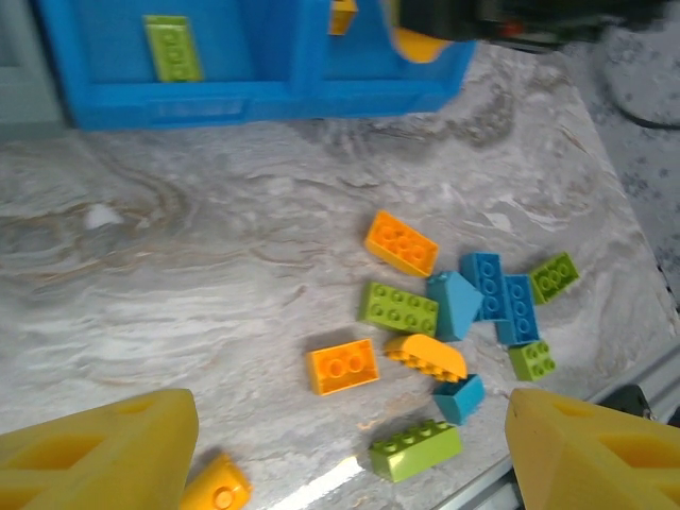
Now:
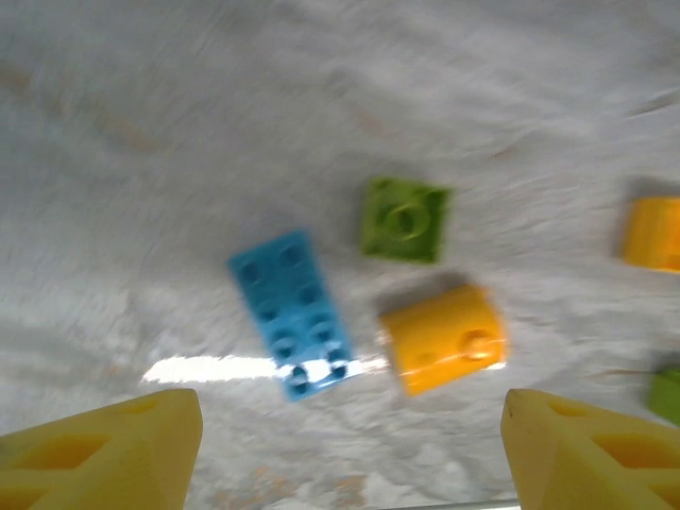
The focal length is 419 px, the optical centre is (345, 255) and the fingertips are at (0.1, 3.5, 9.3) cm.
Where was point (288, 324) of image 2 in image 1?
out of view
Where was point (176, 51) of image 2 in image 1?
out of view
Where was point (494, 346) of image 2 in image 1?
[231, 496]
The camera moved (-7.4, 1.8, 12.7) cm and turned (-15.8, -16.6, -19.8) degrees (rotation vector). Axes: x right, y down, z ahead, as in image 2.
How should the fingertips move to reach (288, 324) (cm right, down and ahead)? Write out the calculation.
Match in image 1: out of view, so can't triangulate
Depth by eye ≈ 16.1 cm
Right of the camera = (x − centre x) × depth ÷ focal length = (288 − 345) × 16.1 ÷ 419 = -2.2 cm
Down from the camera = (y − centre y) × depth ÷ focal length = (324 − 255) × 16.1 ÷ 419 = 2.7 cm
From the fingertips = (right, down, depth) − fingertips = (-2.2, 2.7, 16.1) − (0.1, 3.5, 9.3) = (-2.3, -0.8, 6.8) cm
Between the fingers? no
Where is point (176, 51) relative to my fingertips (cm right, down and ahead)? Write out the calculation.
Match in image 1: out of view, so can't triangulate
Depth by eye ≈ 16.2 cm
Right of the camera = (x − centre x) × depth ÷ focal length = (176 − 345) × 16.2 ÷ 419 = -6.5 cm
Down from the camera = (y − centre y) × depth ÷ focal length = (51 − 255) × 16.2 ÷ 419 = -7.9 cm
From the fingertips = (right, down, depth) − fingertips = (-6.5, -7.9, 16.2) − (0.1, 3.5, 9.3) = (-6.6, -11.4, 6.9) cm
Between the fingers? no
